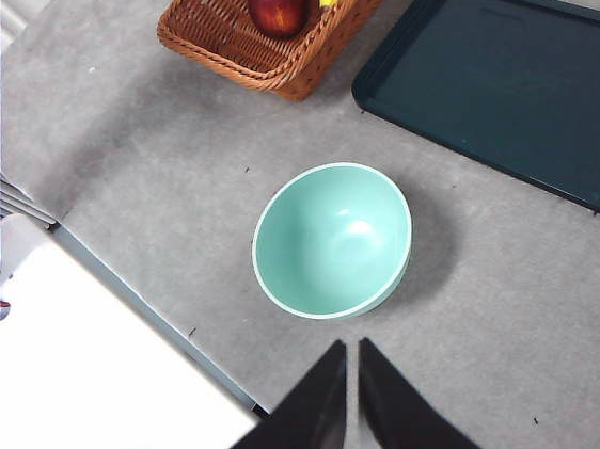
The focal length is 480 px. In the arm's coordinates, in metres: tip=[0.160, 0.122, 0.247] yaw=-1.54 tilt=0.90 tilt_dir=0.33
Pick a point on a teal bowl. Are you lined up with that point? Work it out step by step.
Teal bowl: pixel (332, 238)
Going straight down, the gripper lands at: (467, 436)
Error right in the picture ≈ -0.093 m
Error up in the picture ≈ 0.154 m
Picture right, in the arm's axes = (cos(yaw), sin(yaw)) = (cos(-1.54), sin(-1.54)) = (0.031, -1.000)
Picture up, in the arm's axes = (-sin(yaw), cos(yaw)) = (1.000, 0.031)
Move = error right × picture right + error up × picture up = -0.093 × (0.031, -1.000) + 0.154 × (1.000, 0.031) = (0.151, 0.098) m
Goal = tip + move = (0.160, 0.122) + (0.151, 0.098) = (0.311, 0.220) m
Length of the move = √(0.151² + 0.098²) = 0.180 m
Lined up (within 0.02 m)? 0.180 ≥ 0.02, so no
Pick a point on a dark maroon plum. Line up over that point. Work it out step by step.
Dark maroon plum: pixel (277, 7)
Going straight down, the gripper lands at: (467, 436)
Error right in the picture ≈ -0.135 m
Error up in the picture ≈ 0.381 m
Picture right, in the arm's axes = (cos(yaw), sin(yaw)) = (cos(-1.54), sin(-1.54)) = (0.031, -1.000)
Picture up, in the arm's axes = (-sin(yaw), cos(yaw)) = (1.000, 0.031)
Move = error right × picture right + error up × picture up = -0.135 × (0.031, -1.000) + 0.381 × (1.000, 0.031) = (0.377, 0.147) m
Goal = tip + move = (0.160, 0.122) + (0.377, 0.147) = (0.537, 0.269) m
Length of the move = √(0.377² + 0.147²) = 0.405 m
Lined up before moving (within 0.02 m)? 0.405 ≥ 0.02, so no
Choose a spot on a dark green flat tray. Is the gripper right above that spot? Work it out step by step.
Dark green flat tray: pixel (523, 93)
Going straight down, the gripper lands at: (467, 436)
Error right in the picture ≈ 0.073 m
Error up in the picture ≈ 0.259 m
Picture right, in the arm's axes = (cos(yaw), sin(yaw)) = (cos(-1.54), sin(-1.54)) = (0.031, -1.000)
Picture up, in the arm's axes = (-sin(yaw), cos(yaw)) = (1.000, 0.031)
Move = error right × picture right + error up × picture up = 0.073 × (0.031, -1.000) + 0.259 × (1.000, 0.031) = (0.261, -0.065) m
Goal = tip + move = (0.160, 0.122) + (0.261, -0.065) = (0.421, 0.057) m
Length of the move = √(0.261² + (-0.065)²) = 0.269 m
Lined up (within 0.02 m)? 0.269 ≥ 0.02, so no
